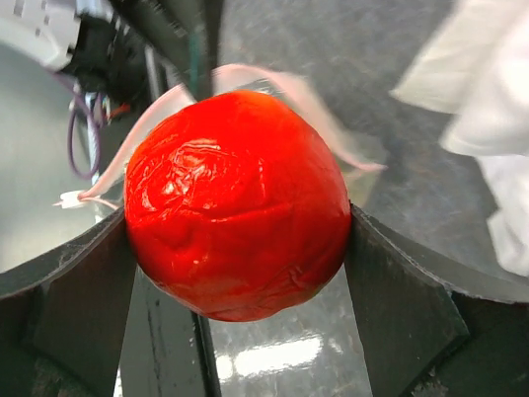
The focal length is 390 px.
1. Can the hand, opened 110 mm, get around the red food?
Yes
